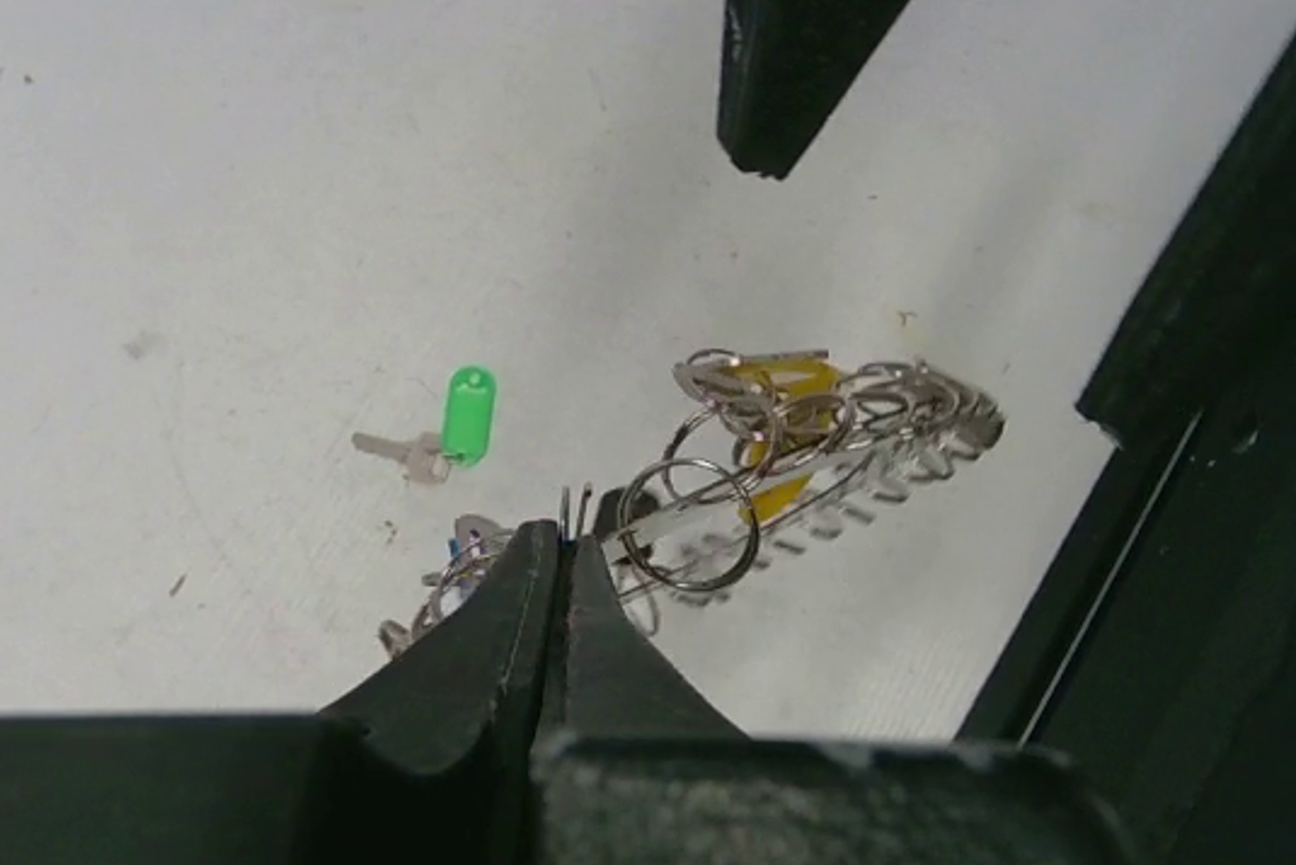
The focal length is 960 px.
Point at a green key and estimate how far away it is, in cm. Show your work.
Location: (468, 401)
Opposite edges: (461, 463), (475, 367)
Size in pixels = sqrt((475 - 461)^2 + (463 - 367)^2) = 97 px
Actual size ≈ 4.8 cm
Distance = focal length * actual size / size in pixels = 960 * 4.8 / 97 = 47.5 cm
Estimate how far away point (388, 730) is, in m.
0.074
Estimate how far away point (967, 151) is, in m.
0.452
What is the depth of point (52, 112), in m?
0.539
